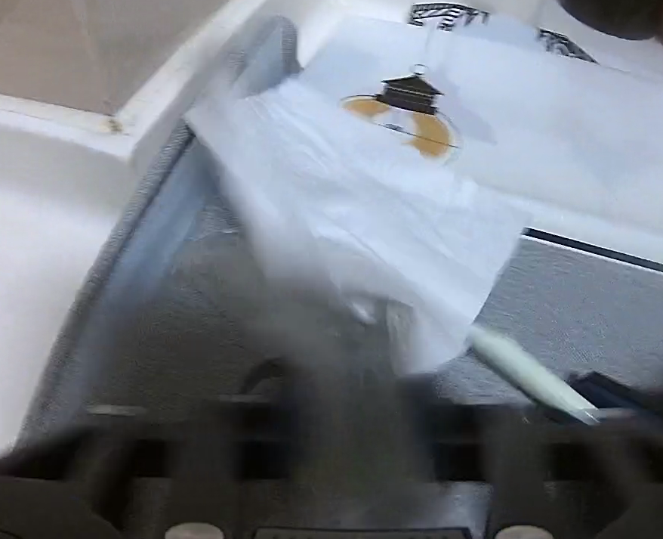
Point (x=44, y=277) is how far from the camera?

23.8 cm

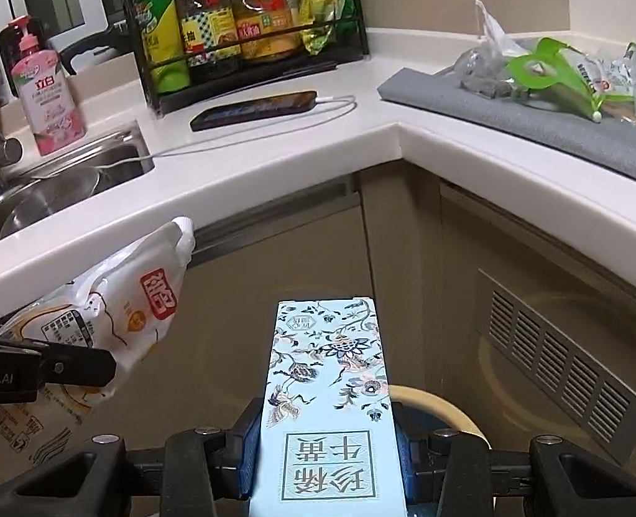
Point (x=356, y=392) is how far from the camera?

12.4 cm

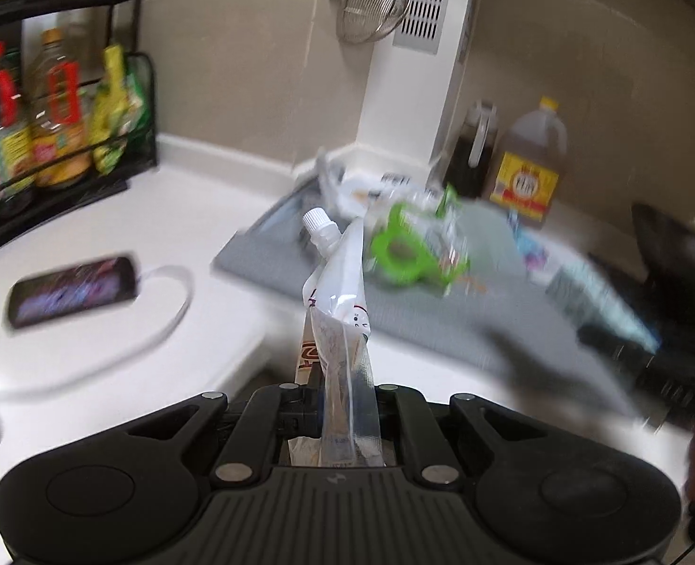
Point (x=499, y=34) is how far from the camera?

53.1 cm

